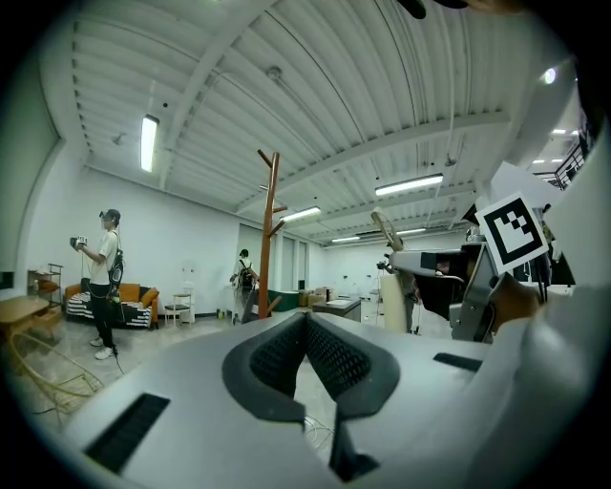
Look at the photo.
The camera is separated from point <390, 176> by 3.25 m.
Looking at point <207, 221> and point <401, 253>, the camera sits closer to point <401, 253>.
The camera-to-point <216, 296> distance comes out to 4.34 m.
